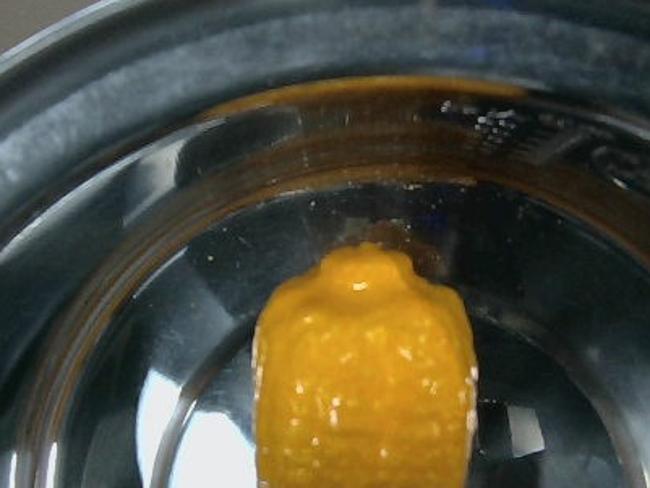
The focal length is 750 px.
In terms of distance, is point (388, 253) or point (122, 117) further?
point (388, 253)

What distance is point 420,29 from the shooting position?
0.127m

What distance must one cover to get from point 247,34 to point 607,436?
0.500 feet

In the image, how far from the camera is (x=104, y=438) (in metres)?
0.201

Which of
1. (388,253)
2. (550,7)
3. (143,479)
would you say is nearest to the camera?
(550,7)

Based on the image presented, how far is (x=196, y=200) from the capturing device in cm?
17.4

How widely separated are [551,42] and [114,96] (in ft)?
0.246

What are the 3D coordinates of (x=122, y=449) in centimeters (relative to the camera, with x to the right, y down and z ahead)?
(-5.6, 5.7, 20.4)

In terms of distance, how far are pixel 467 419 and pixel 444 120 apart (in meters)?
0.059

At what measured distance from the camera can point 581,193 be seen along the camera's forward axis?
0.173 metres

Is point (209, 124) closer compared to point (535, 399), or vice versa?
point (209, 124)

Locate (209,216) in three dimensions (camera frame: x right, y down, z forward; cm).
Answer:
(-2.8, -0.7, 18.2)

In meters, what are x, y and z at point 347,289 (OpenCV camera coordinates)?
(0.004, 0.009, 0.146)

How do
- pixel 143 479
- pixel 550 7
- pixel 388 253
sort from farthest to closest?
pixel 143 479 > pixel 388 253 > pixel 550 7

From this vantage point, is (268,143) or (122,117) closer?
(122,117)

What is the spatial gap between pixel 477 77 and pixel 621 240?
75 mm

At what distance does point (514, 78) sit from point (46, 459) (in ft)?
0.481

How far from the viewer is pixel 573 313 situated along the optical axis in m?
0.204

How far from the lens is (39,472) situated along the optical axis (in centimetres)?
18.9

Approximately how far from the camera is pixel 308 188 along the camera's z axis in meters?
0.184

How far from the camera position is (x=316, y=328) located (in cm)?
13.9

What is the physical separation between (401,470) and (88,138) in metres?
0.081

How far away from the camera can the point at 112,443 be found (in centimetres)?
20.3
